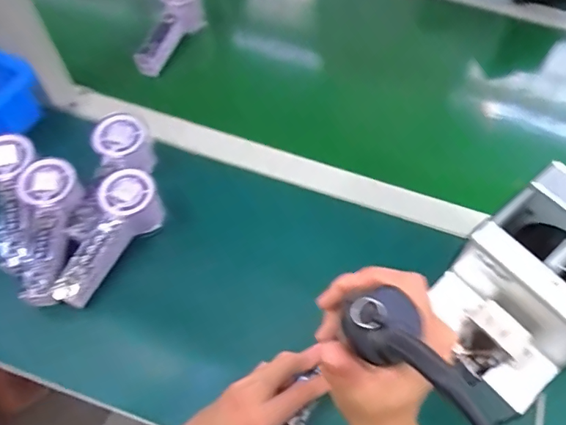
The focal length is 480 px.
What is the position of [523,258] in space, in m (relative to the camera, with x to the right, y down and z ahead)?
(0.192, 0.036, 0.362)

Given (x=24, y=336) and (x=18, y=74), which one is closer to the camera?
(x=24, y=336)

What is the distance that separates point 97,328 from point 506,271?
454 millimetres

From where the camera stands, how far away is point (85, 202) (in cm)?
54.3

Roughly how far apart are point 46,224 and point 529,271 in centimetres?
47.3

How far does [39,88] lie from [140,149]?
7.93 inches

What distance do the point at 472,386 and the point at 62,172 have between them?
1.525 ft

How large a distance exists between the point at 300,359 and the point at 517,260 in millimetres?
198

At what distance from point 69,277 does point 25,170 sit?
13.3 centimetres

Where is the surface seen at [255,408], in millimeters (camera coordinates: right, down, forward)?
(-22, 160, 383)

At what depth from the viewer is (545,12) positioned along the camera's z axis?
83.3cm

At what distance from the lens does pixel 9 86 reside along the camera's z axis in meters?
0.648

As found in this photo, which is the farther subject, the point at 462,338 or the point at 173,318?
the point at 173,318

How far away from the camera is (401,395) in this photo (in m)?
0.259

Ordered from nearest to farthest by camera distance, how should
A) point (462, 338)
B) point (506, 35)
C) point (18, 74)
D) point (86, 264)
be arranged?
point (462, 338), point (86, 264), point (18, 74), point (506, 35)

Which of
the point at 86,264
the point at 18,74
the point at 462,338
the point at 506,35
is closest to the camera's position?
the point at 462,338

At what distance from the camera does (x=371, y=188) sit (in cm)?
59.5

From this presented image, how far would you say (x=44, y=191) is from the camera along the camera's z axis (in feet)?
1.725

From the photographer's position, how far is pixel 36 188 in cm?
52.6

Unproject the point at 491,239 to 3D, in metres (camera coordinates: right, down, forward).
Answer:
(0.171, 0.022, 0.375)

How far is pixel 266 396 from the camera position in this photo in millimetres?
389

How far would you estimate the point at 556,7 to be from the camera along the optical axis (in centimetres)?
82.2

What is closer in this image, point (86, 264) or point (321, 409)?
point (321, 409)
